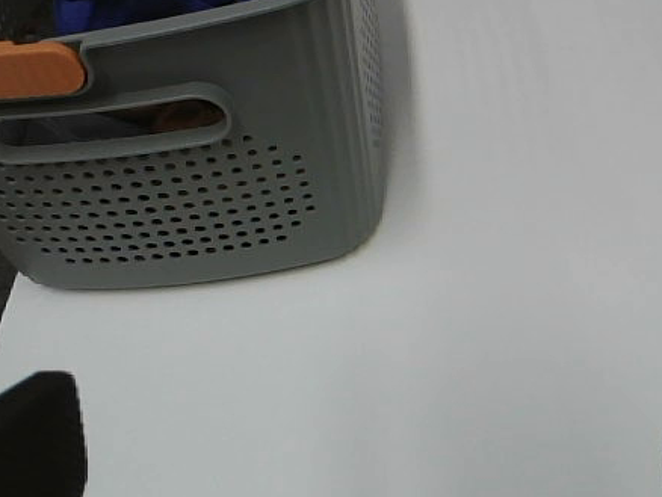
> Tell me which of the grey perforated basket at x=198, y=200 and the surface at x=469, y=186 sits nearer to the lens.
grey perforated basket at x=198, y=200
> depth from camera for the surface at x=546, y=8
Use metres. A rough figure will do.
0.58
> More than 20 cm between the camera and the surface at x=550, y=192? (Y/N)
Y
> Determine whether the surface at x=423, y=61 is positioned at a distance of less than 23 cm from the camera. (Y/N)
N
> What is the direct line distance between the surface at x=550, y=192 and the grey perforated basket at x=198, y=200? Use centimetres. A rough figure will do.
22
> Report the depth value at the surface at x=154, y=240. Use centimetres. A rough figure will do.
42
